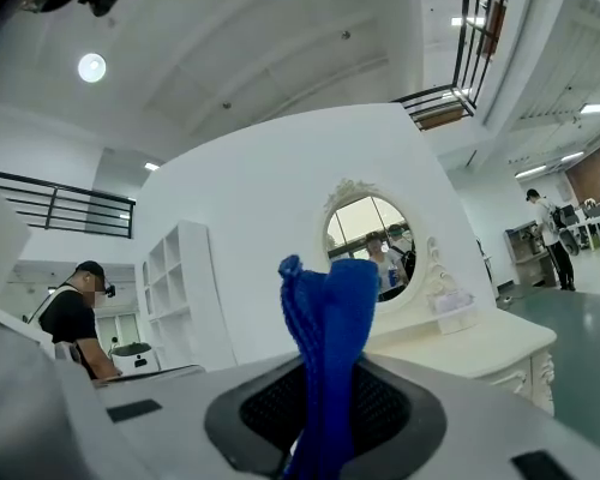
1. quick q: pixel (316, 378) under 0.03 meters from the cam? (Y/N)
N
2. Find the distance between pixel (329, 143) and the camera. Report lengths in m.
Approximately 1.030 meters.
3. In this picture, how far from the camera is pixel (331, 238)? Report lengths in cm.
It's about 97.1 centimeters away.
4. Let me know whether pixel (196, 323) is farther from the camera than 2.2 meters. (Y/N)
N
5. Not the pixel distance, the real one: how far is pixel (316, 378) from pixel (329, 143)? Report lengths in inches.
That's roughly 46.1 inches.
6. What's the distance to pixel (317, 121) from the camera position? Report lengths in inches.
The camera is 44.1 inches from pixel (317, 121).
